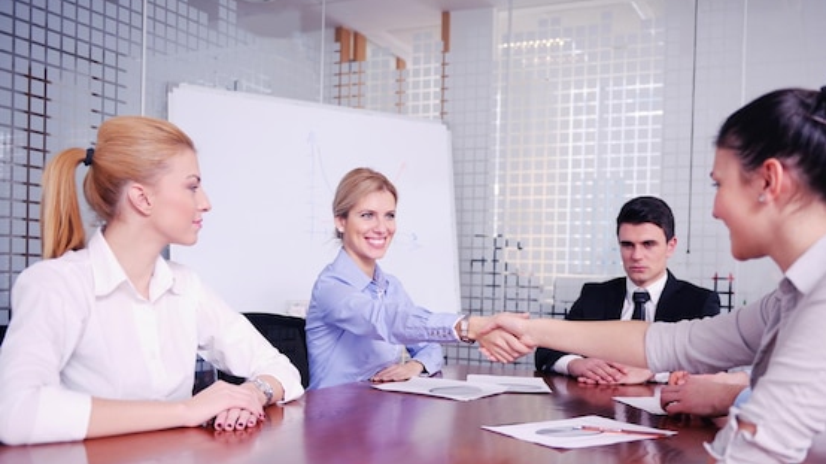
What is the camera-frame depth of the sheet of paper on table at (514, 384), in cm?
238.2
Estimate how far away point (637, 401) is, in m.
2.078
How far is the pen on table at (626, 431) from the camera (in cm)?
159.9
